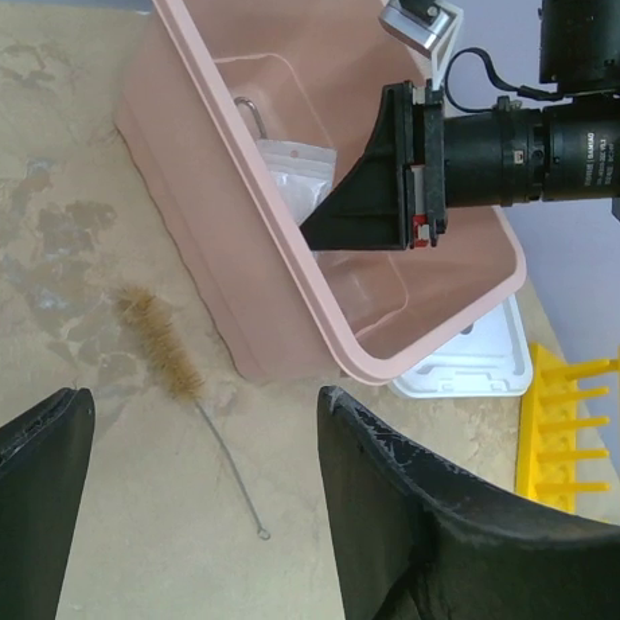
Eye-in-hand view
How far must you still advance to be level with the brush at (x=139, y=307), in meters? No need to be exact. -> 0.20
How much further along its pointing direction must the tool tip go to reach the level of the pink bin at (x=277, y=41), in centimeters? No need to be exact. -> 42
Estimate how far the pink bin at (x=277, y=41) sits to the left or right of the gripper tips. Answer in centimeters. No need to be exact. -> right by 5
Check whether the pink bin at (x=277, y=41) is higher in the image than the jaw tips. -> yes
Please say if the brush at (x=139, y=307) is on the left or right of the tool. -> left
